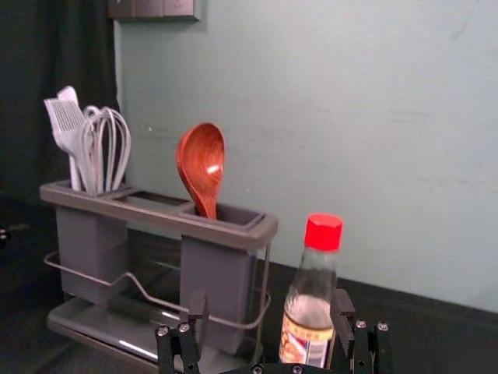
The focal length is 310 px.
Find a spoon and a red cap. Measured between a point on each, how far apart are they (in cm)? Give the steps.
Spoon: pixel (201, 147), depth ~ 28.3 cm
Red cap: pixel (324, 226), depth ~ 23.5 cm
Offset in the image plane ~ 12.1 cm
Depth offset = 28.3 - 23.5 = 4.8 cm
Distance = sqrt(offset in the image plane**2 + depth offset**2) = sqrt(12.1**2 + 4.8**2) = 13.0 cm
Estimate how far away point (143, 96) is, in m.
0.898
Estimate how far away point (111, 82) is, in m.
0.871
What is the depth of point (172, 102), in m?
0.873
